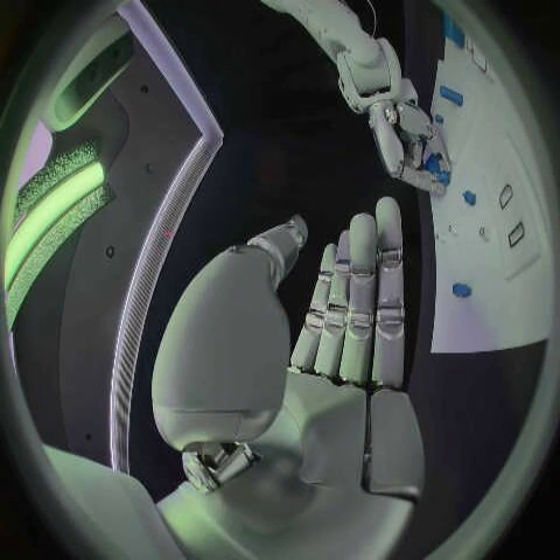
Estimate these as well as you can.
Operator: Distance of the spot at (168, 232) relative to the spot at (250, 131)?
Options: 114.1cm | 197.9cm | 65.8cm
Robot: 114.1cm
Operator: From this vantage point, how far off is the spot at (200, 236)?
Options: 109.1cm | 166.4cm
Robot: 109.1cm
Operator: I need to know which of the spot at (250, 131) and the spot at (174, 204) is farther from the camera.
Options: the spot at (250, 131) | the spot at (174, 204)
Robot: the spot at (250, 131)
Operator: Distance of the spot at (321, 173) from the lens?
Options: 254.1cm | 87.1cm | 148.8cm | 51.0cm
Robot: 87.1cm
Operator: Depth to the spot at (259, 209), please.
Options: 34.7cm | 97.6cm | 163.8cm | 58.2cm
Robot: 97.6cm
